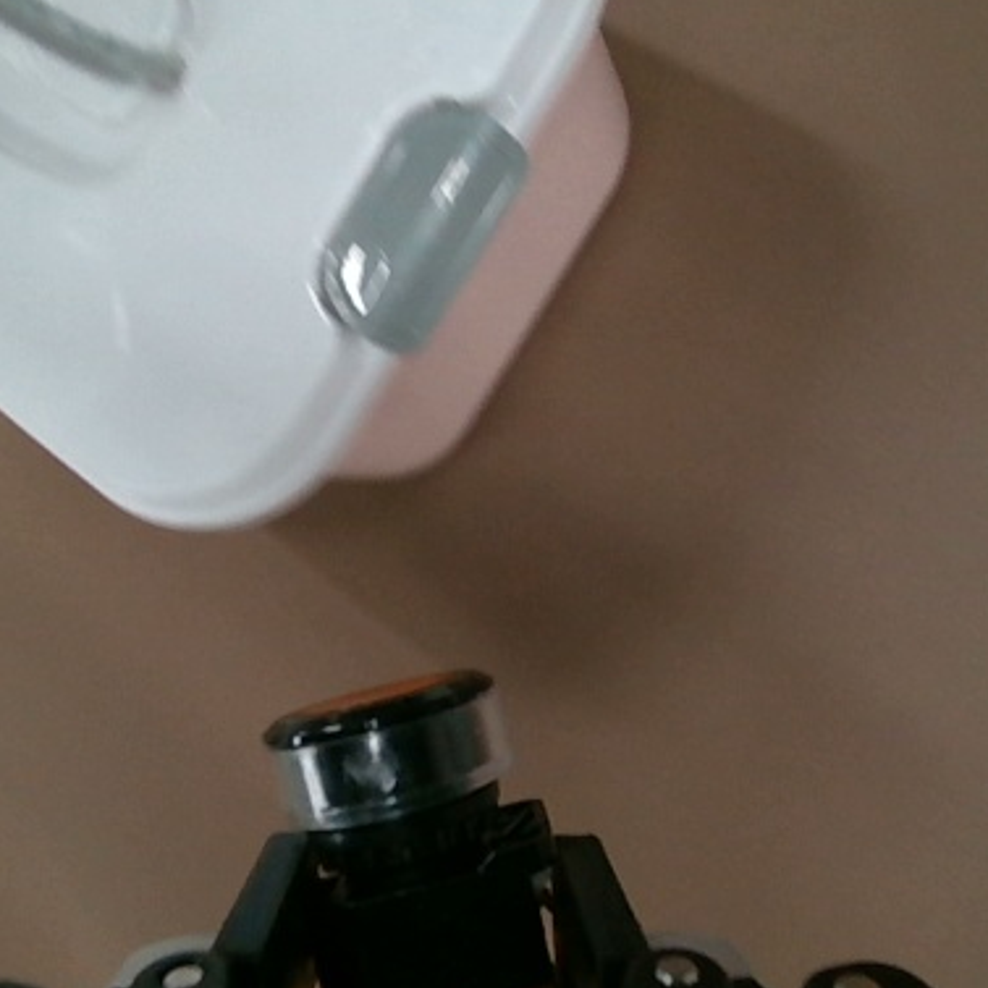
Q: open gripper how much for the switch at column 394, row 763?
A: 1.8 cm
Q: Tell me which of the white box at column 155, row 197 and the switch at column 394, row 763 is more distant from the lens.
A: The white box
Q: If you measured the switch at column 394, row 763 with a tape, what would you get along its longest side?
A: 3.2 cm
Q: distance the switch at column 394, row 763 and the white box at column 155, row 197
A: 22.8 cm
